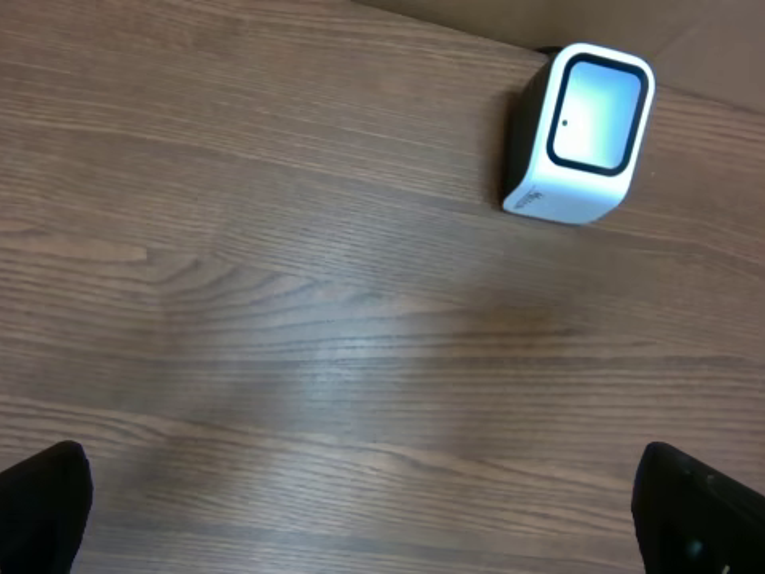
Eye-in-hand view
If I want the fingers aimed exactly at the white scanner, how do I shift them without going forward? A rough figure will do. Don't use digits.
Seventeen centimetres to the right, two centimetres up.

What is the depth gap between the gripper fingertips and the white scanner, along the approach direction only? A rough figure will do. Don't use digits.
Thirty-five centimetres.

